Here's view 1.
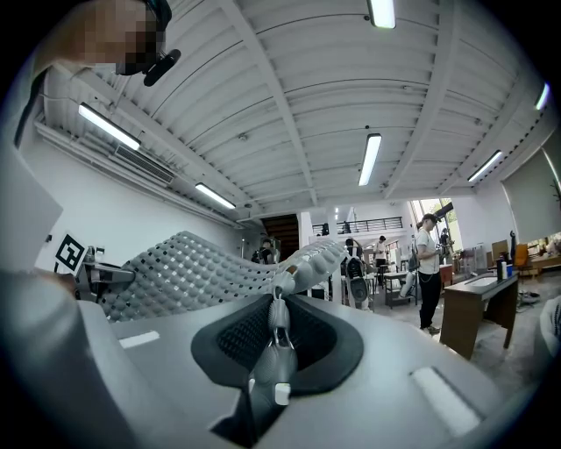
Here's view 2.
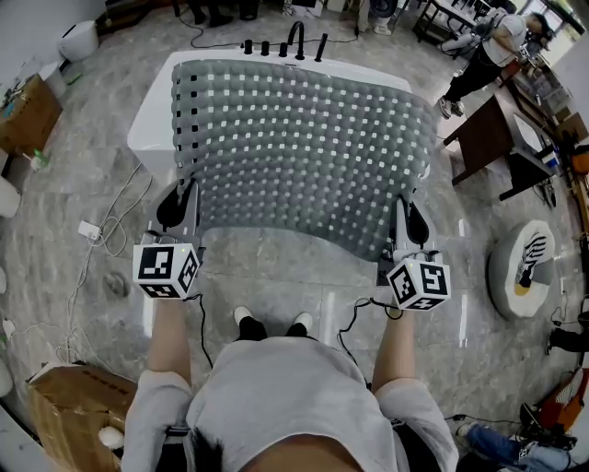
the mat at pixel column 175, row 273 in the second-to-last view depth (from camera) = 0.28m
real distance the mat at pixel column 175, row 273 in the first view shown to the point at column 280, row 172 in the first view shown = 2.49m
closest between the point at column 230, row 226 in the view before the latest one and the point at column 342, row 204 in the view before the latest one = the point at column 342, row 204 in the view before the latest one
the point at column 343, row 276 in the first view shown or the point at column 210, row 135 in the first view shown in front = the point at column 210, row 135 in the first view shown
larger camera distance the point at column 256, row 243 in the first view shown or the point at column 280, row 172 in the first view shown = the point at column 256, row 243 in the first view shown
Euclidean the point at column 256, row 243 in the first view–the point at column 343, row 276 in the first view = 3.55m
